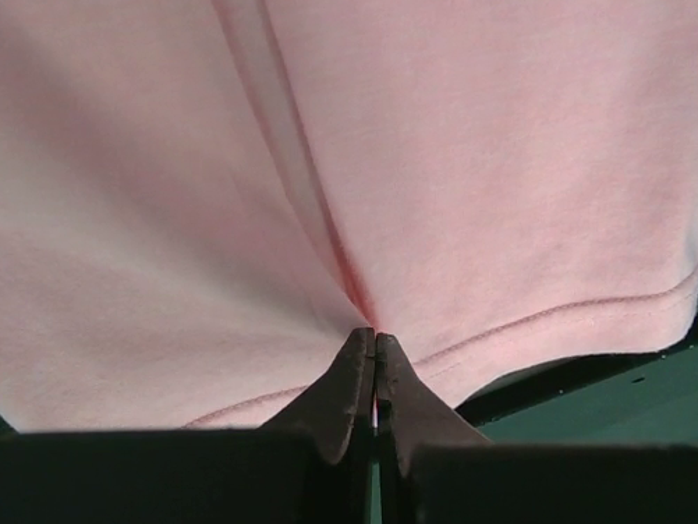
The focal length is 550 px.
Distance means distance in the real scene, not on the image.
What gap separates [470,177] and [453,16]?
0.041 metres

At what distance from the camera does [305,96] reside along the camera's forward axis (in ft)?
0.407

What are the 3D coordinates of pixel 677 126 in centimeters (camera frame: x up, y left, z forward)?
(3.8, -9.2, 14.6)

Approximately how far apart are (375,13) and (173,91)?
0.047 metres

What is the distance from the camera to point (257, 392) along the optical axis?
0.167 metres

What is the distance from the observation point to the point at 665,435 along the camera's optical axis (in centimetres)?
23.7

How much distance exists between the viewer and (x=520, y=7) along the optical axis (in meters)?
0.123

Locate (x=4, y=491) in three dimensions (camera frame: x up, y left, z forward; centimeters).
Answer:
(-1.4, 2.0, 3.3)

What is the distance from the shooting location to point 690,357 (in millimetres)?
214

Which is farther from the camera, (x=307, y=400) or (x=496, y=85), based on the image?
(x=496, y=85)

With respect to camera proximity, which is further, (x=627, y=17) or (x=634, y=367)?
(x=634, y=367)

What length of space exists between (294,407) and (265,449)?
6.0 cm

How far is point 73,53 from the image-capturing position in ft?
0.369

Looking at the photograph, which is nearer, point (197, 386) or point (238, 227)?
point (238, 227)

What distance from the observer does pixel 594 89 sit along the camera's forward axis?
13.8 centimetres

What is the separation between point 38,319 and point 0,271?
1.5 centimetres

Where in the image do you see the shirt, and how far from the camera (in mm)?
(424, 147), 137 mm

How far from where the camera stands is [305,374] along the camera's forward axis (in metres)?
0.167
